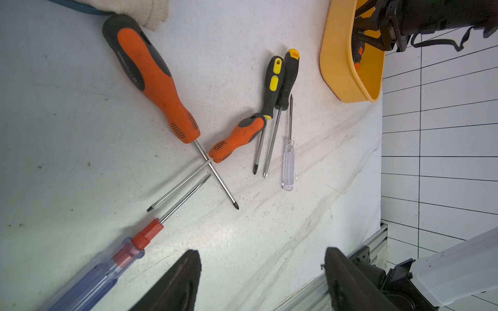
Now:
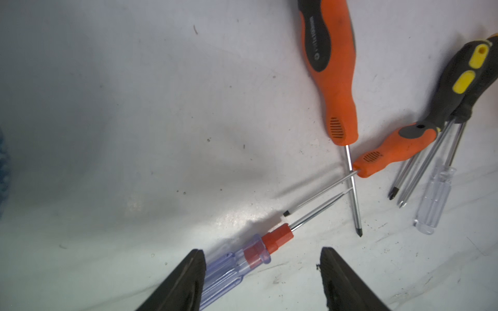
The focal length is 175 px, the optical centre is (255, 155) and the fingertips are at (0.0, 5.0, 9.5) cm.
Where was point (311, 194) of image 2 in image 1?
[175, 187]
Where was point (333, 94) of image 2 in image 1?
[163, 106]
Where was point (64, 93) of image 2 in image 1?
out of view
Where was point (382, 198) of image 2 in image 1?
[248, 174]
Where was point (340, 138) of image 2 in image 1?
[184, 138]
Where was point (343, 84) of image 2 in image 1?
[166, 97]
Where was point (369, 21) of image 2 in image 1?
[189, 48]
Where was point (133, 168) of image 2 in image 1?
out of view
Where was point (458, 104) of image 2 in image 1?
[276, 98]
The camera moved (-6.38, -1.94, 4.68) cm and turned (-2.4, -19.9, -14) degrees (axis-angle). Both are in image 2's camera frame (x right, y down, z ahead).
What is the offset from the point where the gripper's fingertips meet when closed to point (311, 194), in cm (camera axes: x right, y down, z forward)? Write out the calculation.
Same point in image 1: (175, 187)
Lens distortion: small
With the camera's turn undone = (175, 187) rotated by (2.4, 19.9, 14) degrees = (237, 166)
Shift in x = 237 − 311 = -74 px
Pixels from centre = 237 − 255 = -18 px
Depth = (focal length × move right − pixels from centre × move ahead) / shift = (175 × (-6.38) − (-18) × 4.68) / (-74) = (-1116.5 − (-84.24)) / (-74) = -1032.26 / (-74) = 13.9 cm
Right of the camera ≈ 4.4 cm
Down from the camera ≈ 2.9 cm
From the fingertips = (right, down, depth) − fingertips = (4.4, 2.9, 13.9) − (0.0, 5.0, 9.5) = (4.4, -2.1, 4.4) cm
If I closed now, would that point be between the fingertips? no
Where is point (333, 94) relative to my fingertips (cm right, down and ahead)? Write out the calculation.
Same point in image 1: (163, 106)
Lens distortion: small
With the camera's turn undone = (163, 106) rotated by (2.4, 19.9, 14) degrees = (243, 91)
Shift in x = 243 − 333 = -90 px
Pixels from centre = 243 − 255 = -12 px
Depth = (focal length × move right − pixels from centre × move ahead) / shift = (175 × (-6.38) − (-12) × 4.68) / (-90) = (-1116.5 − (-56.16)) / (-90) = -1060.34 / (-90) = 11.8 cm
Right of the camera ≈ 5.2 cm
Down from the camera ≈ -3.9 cm
From the fingertips = (right, down, depth) − fingertips = (5.2, -3.9, 11.8) − (0.0, 5.0, 9.5) = (5.2, -8.9, 2.3) cm
If I closed now, would that point be between the fingertips? no
